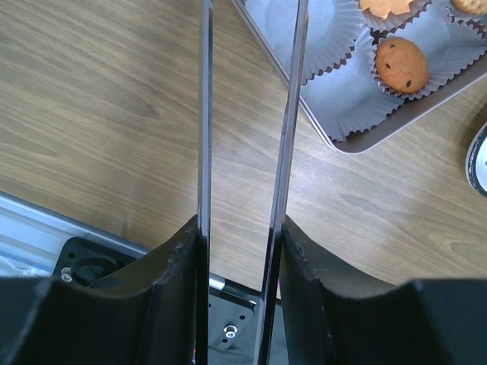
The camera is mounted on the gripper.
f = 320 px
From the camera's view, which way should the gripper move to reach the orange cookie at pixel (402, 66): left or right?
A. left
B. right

B

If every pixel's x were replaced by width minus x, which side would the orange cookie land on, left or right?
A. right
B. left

B

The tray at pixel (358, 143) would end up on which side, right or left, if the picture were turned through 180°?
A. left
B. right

A

